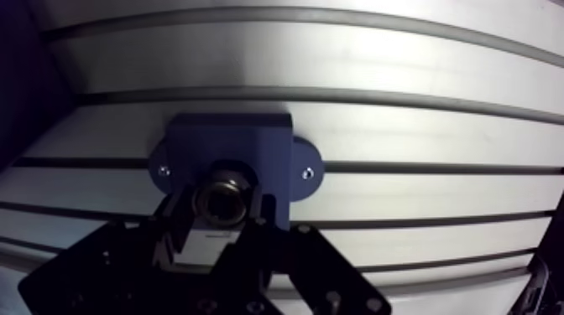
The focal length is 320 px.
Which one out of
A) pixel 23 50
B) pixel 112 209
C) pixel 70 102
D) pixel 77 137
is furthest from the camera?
pixel 112 209

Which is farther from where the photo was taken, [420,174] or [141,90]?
[420,174]

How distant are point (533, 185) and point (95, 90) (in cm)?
37.1

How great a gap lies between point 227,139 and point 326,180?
3.12 inches

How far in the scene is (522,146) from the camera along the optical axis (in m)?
0.211

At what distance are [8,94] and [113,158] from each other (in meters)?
0.109

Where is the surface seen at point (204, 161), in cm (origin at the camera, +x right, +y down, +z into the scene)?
(-4.4, -0.3, 18.9)

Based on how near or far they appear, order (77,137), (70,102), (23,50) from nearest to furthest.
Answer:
(23,50) < (70,102) < (77,137)

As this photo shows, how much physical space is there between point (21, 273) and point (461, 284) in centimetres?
47.9

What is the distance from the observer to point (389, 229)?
0.245 meters

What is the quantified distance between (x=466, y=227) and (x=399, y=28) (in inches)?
7.09

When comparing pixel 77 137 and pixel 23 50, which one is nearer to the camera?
pixel 23 50

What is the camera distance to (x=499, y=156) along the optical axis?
21.5 centimetres

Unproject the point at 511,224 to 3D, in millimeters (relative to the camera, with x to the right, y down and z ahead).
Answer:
(225, 56, 247)

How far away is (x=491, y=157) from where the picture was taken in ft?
0.706

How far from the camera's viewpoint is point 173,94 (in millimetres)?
201

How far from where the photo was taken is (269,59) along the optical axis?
186mm

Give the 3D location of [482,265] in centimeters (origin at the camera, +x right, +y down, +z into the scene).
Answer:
(20.9, 10.2, 27.0)

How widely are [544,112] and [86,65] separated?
36.1 centimetres

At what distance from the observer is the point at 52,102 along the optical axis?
0.551 ft

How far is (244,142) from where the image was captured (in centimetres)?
18.4

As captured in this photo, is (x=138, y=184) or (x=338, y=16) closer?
(x=338, y=16)

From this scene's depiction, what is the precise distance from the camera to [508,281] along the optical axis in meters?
0.268
